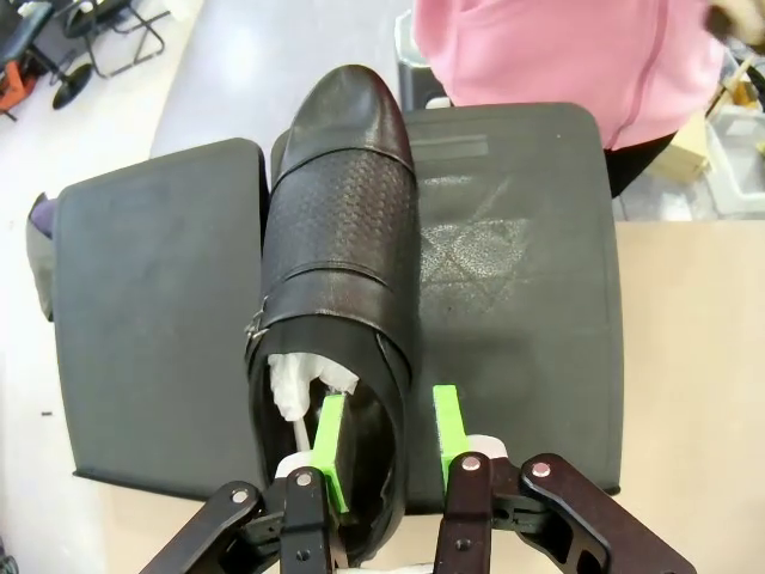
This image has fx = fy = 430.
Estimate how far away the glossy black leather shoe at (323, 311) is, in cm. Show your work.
Actual span ≈ 7.0 cm
Opposite edges: (263, 306), (417, 320)
Apparent span = √((417 - 263)² + (320 - 306)²) = 155 px
Depth = focal length · actual span / apparent span = 430 · 7.0 / 155 = 19.4 cm
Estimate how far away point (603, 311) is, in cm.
24.1
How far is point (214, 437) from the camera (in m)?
0.275
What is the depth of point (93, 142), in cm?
178.2
